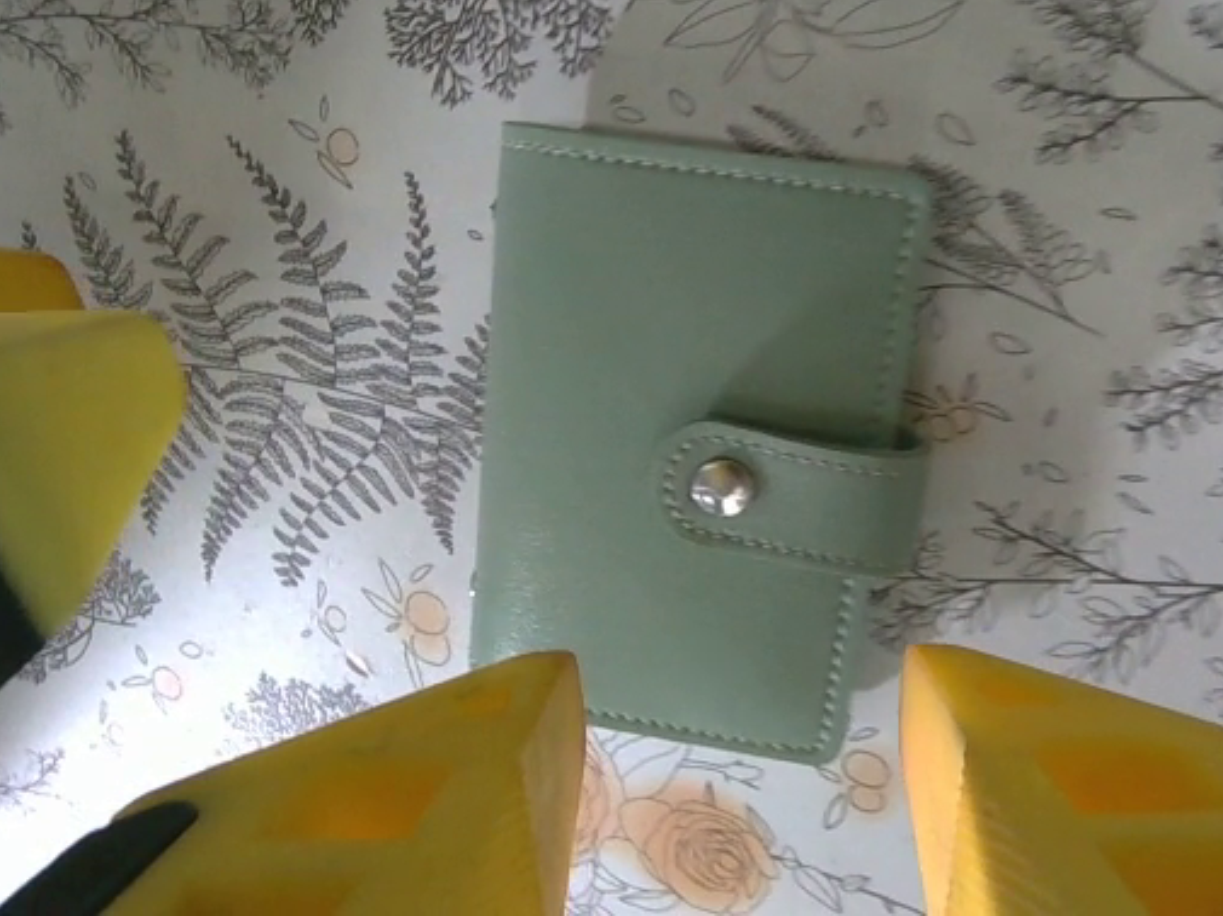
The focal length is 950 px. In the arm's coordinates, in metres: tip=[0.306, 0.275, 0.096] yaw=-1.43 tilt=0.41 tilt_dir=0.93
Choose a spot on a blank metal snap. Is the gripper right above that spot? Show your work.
Blank metal snap: pixel (720, 488)
Spot straight below the gripper: (847, 505)
Error right in the picture ~ -0.020 m
Error up in the picture ~ 0.003 m
Picture right, in the arm's axes = (cos(yaw), sin(yaw)) = (cos(-1.43), sin(-1.43)) = (0.140, -0.990)
Picture up, in the arm's axes = (-sin(yaw), cos(yaw)) = (0.990, 0.140)
Move = error right * picture right + error up * picture up = -0.020 * (0.140, -0.990) + 0.003 * (0.990, 0.140) = (0.000, 0.020) m
New position = tip + move = (0.306, 0.275) + (0.000, 0.020) = (0.306, 0.295) m
Length of the move = sqrt(0.000**2 + 0.020**2) = 0.02000 m
Lined up (within 0.02 m)? 0.02000 >= 0.02, so no
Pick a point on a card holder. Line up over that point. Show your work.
Card holder: pixel (652, 359)
Spot straight below the gripper: (847, 505)
Error right in the picture ~ -0.033 m
Error up in the picture ~ 0.022 m
Picture right, in the arm's axes = (cos(yaw), sin(yaw)) = (cos(-1.43), sin(-1.43)) = (0.140, -0.990)
Picture up, in the arm's axes = (-sin(yaw), cos(yaw)) = (0.990, 0.140)
Move = error right * picture right + error up * picture up = -0.033 * (0.140, -0.990) + 0.022 * (0.990, 0.140) = (0.017, 0.036) m
New position = tip + move = (0.306, 0.275) + (0.017, 0.036) = (0.323, 0.311) m
Length of the move = sqrt(0.017**2 + 0.036**2) = 0.040 m
Lined up before the move (within 0.02 m)? 0.040 >= 0.02, so no
